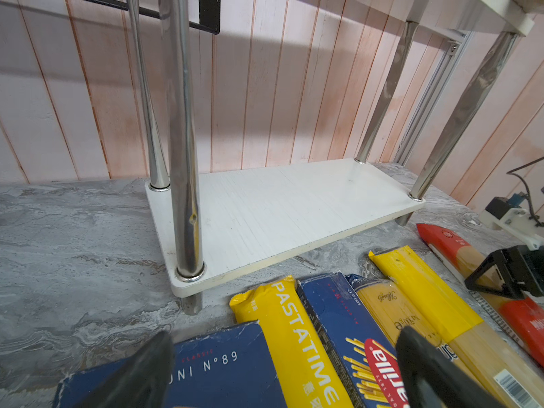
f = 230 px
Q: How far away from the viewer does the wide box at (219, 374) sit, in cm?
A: Estimated at 17.4 centimetres.
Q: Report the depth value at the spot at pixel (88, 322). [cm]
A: 25.1 centimetres.
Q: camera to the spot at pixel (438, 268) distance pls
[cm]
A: It's roughly 40.9 centimetres from the lens.
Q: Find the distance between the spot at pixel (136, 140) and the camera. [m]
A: Its depth is about 0.474 metres.
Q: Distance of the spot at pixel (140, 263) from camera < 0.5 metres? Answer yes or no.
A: Yes.
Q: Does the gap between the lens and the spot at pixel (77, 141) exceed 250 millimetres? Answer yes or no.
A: Yes.
